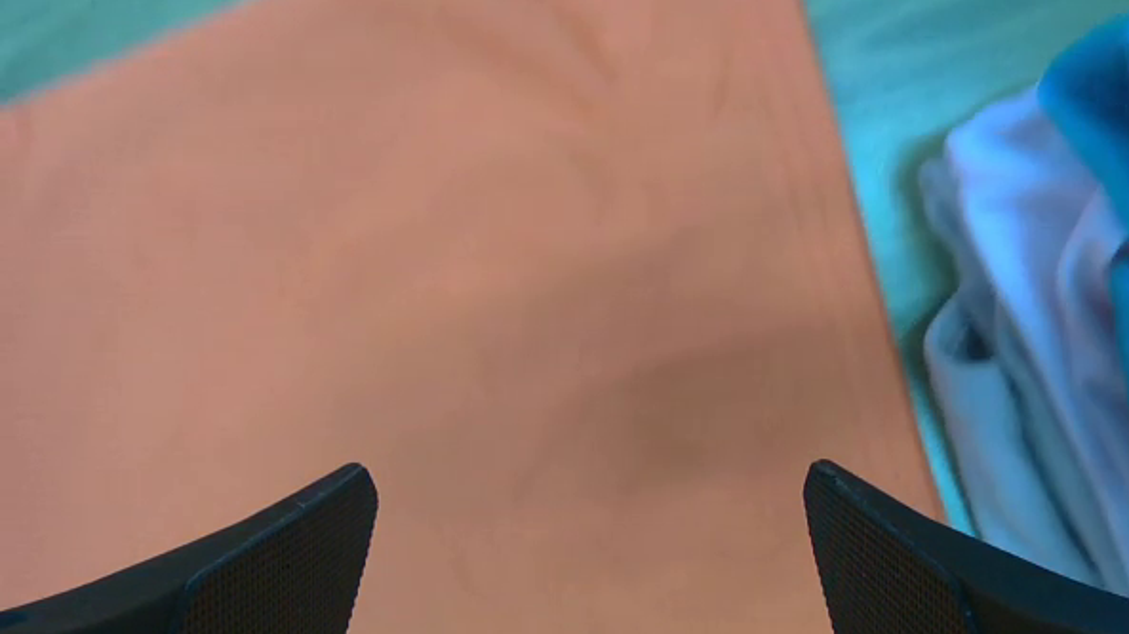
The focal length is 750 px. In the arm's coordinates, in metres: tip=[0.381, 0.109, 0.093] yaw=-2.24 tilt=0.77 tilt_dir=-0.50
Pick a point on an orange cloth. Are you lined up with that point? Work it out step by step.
Orange cloth: pixel (480, 216)
Spot straight below the gripper: (636, 418)
Error right in the image ~ -0.046 m
Error up in the image ~ 0.061 m
Image right, in the arm's axes = (cos(yaw), sin(yaw)) = (cos(-2.24), sin(-2.24)) = (-0.620, -0.784)
Image up, in the arm's axes = (-sin(yaw), cos(yaw)) = (0.784, -0.620)
Move = error right * image right + error up * image up = -0.046 * (-0.620, -0.784) + 0.061 * (0.784, -0.620) = (0.076, -0.002) m
New position = tip + move = (0.381, 0.109) + (0.076, -0.002) = (0.457, 0.107) m
Length of the move = sqrt(0.076**2 + (-0.002)**2) = 0.076 m
Lined up (within 0.02 m)? 0.076 >= 0.02, so no
